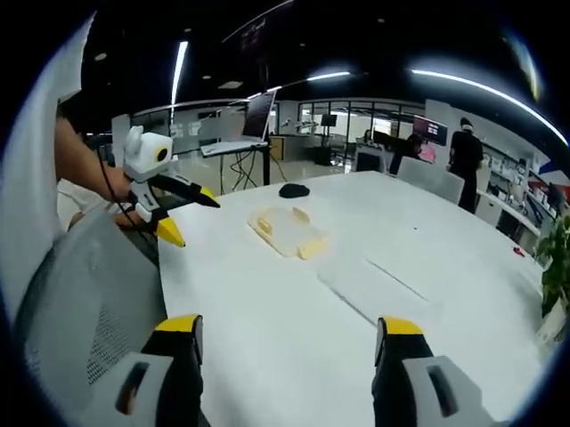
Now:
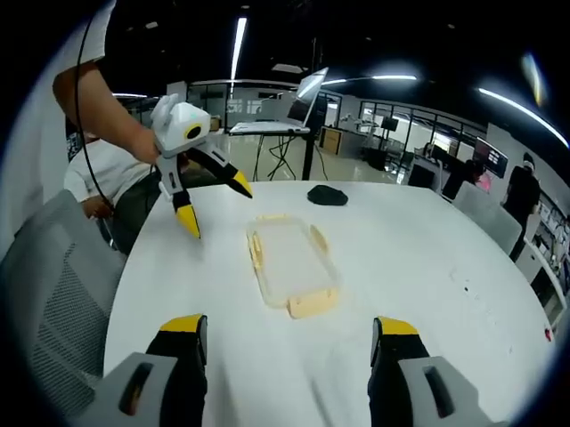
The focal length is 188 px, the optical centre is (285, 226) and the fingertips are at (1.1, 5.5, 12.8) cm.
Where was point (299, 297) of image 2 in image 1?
[304, 246]
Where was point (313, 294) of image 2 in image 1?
[310, 242]
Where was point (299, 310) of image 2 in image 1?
[306, 253]
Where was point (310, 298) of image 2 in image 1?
[310, 245]
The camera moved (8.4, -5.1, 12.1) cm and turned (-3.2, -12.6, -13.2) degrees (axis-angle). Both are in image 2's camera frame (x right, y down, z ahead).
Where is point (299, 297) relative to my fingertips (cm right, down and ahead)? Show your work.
In image 1: (304, 246)
Lens distortion: too large to triangulate
Depth by eye: about 21.0 cm
Right of the camera: about 1.6 cm
Down from the camera: about 8.4 cm
From the fingertips = (right, down, depth) - fingertips = (1.6, 8.4, 21.0) - (1.1, 5.5, 12.8) = (0.5, 2.9, 8.2) cm
If I closed now, would that point be between the fingertips? no
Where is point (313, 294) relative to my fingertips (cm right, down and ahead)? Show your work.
In image 1: (310, 242)
Lens distortion: too large to triangulate
Depth by eye: about 21.6 cm
Right of the camera: about 3.3 cm
Down from the camera: about 8.2 cm
From the fingertips = (right, down, depth) - fingertips = (3.3, 8.2, 21.6) - (1.1, 5.5, 12.8) = (2.2, 2.7, 8.8) cm
If I closed now, would that point be between the fingertips? no
